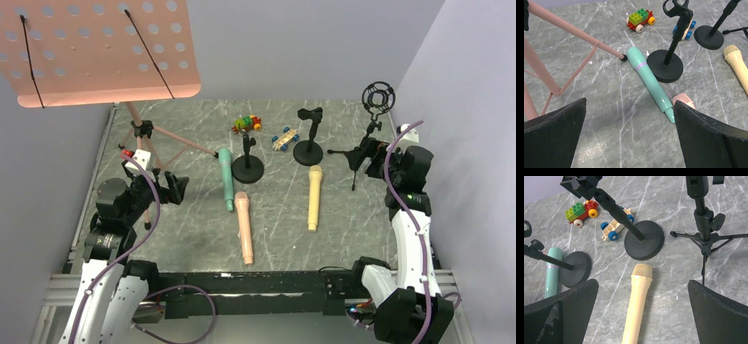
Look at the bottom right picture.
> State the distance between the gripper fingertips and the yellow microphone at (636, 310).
approx. 20.2 centimeters
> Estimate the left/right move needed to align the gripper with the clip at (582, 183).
8.7 centimeters left
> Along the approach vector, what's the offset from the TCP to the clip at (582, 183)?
approx. 14.4 centimeters
